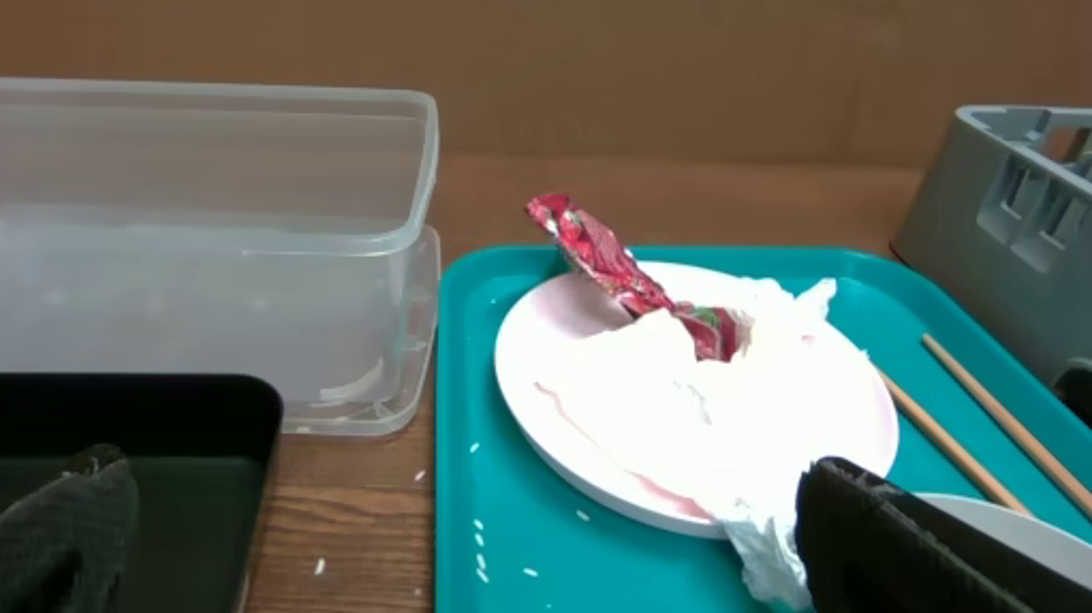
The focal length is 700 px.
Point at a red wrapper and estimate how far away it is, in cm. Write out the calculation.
Location: (588, 244)
Endpoints: (529, 205), (735, 351)
Apparent size = sqrt((735 - 529)^2 + (351 - 205)^2) = 252 px
True size ≈ 12.7 cm
Distance = focal length * true size / apparent size = 700 * 12.7 / 252 = 35.3 cm
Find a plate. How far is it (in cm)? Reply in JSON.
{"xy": [565, 310], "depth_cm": 38.7}
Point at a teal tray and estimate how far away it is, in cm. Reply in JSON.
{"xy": [622, 569], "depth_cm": 26.8}
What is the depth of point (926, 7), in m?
0.551
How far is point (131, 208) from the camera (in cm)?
46.1
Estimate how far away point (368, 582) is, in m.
0.263
